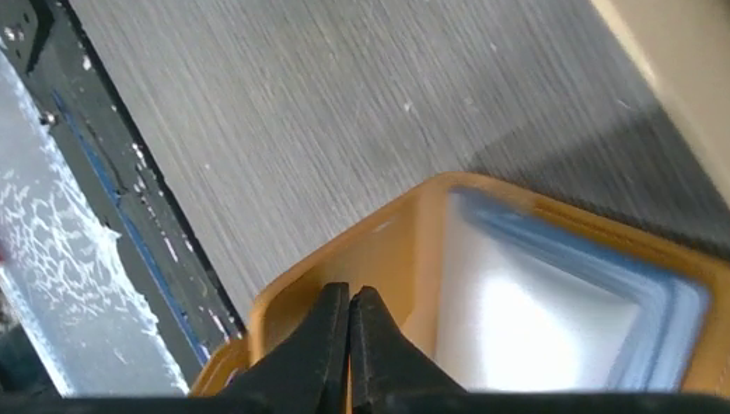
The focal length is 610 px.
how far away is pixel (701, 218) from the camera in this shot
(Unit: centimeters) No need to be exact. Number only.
13
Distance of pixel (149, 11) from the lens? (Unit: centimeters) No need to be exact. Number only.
26
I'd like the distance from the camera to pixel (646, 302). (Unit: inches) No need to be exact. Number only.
6
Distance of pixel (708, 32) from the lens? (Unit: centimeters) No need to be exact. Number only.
10
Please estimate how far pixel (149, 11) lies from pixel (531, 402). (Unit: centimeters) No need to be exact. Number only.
27
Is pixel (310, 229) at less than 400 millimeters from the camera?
yep
